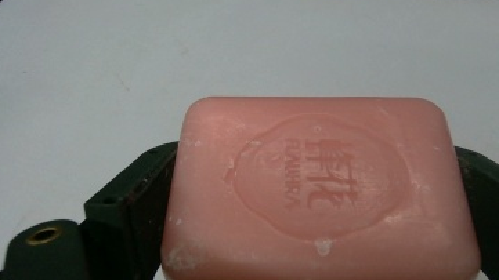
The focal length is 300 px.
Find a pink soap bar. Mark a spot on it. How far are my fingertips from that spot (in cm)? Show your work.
Where the fingertips would meet: at (306, 170), depth ≈ 11.2 cm
Pink soap bar: at (318, 199), depth ≈ 7.4 cm
Forward = object depth - fingertip depth = 7.4 - 11.2 = -3.8 cm
Right of the fingertips ≈ 0.0 cm
Down from the fingertips ≈ 0.4 cm
Total distance = √(forward² + right² + down²) = √((-3.8)² + 0.0² + 0.4²) = 3.8 cm
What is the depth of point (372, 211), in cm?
7.3
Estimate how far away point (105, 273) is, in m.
0.07
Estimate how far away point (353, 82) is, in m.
0.26
